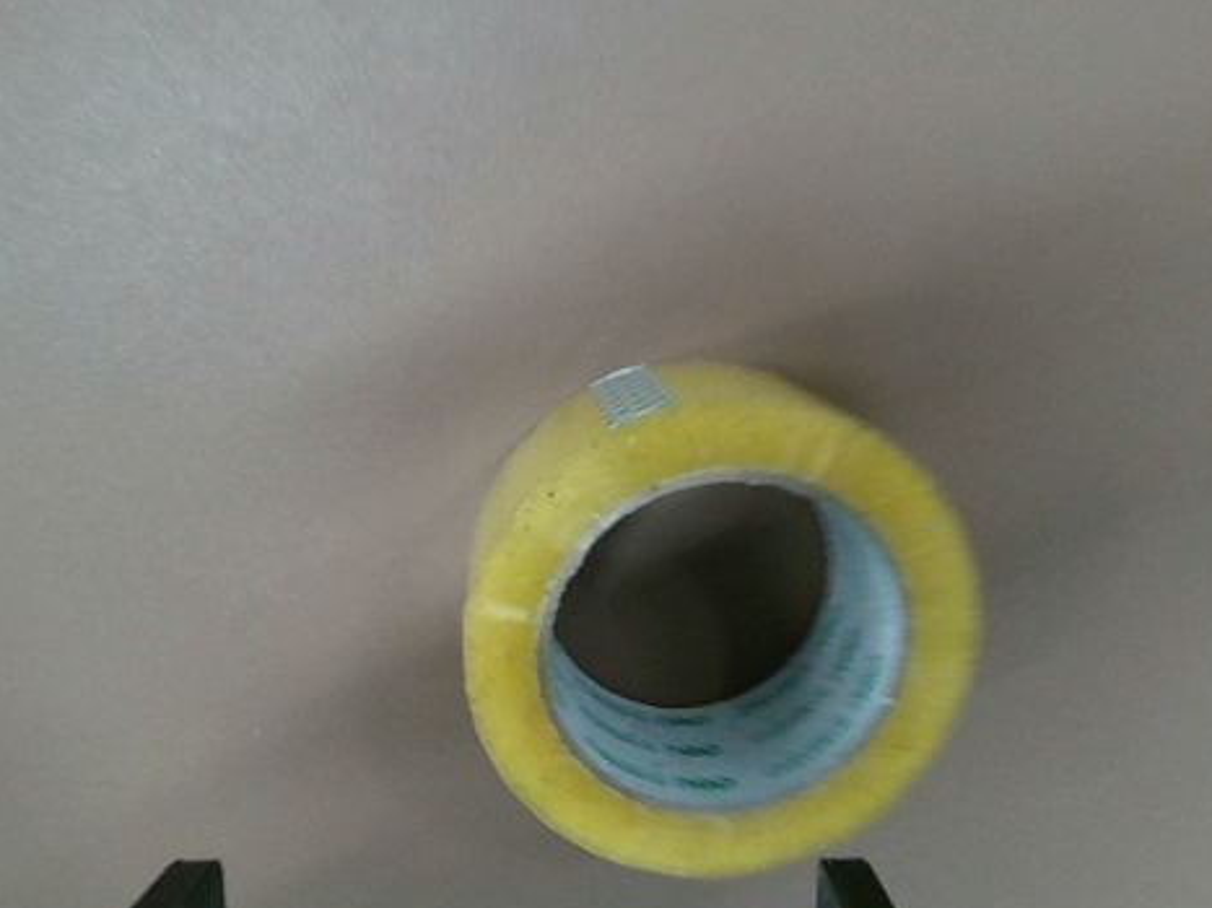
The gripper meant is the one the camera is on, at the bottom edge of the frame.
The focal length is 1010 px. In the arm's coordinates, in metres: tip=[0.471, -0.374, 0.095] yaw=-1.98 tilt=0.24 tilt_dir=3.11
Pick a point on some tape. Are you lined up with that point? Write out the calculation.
Tape: pixel (748, 782)
Spot straight below the gripper: (517, 743)
Gap right in the image ≈ 0.052 m
Gap up in the image ≈ -0.022 m
Image right, in the arm's axes = (cos(yaw), sin(yaw)) = (cos(-1.98), sin(-1.98)) = (-0.398, -0.917)
Image up, in the arm's axes = (-sin(yaw), cos(yaw)) = (0.917, -0.398)
Move = gap right × image right + gap up × image up = 0.052 × (-0.398, -0.917) + (-0.022) × (0.917, -0.398) = (-0.041, -0.039) m
Goal = tip + move = (0.471, -0.374) + (-0.041, -0.039) = (0.430, -0.413) m
Distance to move = √((-0.041)² + (-0.039)²) = 0.057 m
Lined up (within 0.02 m)? 0.057 ≥ 0.02, so no
